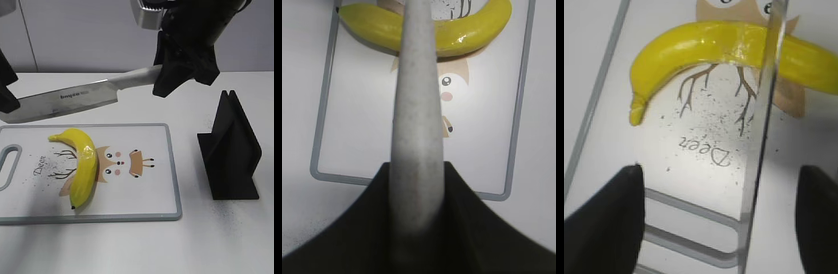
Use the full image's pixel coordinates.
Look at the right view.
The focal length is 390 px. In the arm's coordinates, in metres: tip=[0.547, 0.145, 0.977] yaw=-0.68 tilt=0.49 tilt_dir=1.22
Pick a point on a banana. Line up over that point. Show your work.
Banana: pixel (710, 52)
Spot straight below the gripper: (755, 160)
Error right in the picture ≈ -0.035 m
Error up in the picture ≈ 0.081 m
Picture right, in the arm's axes = (cos(yaw), sin(yaw)) = (cos(-0.68), sin(-0.68)) = (0.778, -0.629)
Picture up, in the arm's axes = (-sin(yaw), cos(yaw)) = (0.629, 0.778)
Move = error right * picture right + error up * picture up = -0.035 * (0.778, -0.629) + 0.081 * (0.629, 0.778) = (0.024, 0.085) m
Target = tip + move = (0.547, 0.145) + (0.024, 0.085) = (0.571, 0.230) m
Length of the move = sqrt(0.024^2 + 0.085^2) = 0.088 m
Lined up already (within 0.02 m)? 0.088 >= 0.02, so no
